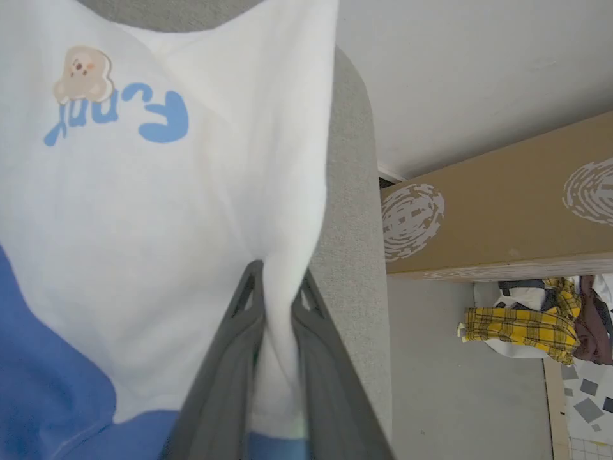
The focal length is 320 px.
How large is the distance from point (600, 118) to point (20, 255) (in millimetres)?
798

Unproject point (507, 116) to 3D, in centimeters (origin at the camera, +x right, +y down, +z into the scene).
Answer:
(43.4, -24.5, 70.6)

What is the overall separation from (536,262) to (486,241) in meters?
0.089

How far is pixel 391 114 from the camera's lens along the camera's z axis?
693 millimetres

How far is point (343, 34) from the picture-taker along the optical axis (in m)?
0.485

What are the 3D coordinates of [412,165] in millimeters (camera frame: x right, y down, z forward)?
(298, -183, 916)

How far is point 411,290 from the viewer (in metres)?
0.961

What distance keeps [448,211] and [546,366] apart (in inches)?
46.83

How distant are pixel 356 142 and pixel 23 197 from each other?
29.4 cm

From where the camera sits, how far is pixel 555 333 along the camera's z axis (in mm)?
890

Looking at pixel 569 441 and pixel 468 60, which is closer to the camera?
pixel 468 60

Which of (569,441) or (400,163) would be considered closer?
(400,163)

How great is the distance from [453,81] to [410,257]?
374 mm

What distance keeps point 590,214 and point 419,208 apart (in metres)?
0.306

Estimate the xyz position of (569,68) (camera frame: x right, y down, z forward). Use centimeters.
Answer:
(46.6, -28.7, 57.3)

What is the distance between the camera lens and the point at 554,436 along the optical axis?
1.363 meters

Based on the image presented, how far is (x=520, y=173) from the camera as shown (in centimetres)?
63.0

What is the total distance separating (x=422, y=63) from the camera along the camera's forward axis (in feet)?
1.822

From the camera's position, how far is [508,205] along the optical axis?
2.066 feet

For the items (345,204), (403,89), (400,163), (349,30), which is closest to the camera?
(345,204)

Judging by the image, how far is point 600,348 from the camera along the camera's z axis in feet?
2.966

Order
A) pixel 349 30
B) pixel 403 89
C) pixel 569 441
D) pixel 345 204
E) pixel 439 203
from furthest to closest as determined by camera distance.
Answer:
pixel 569 441 → pixel 439 203 → pixel 403 89 → pixel 349 30 → pixel 345 204

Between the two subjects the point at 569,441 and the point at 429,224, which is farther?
the point at 569,441
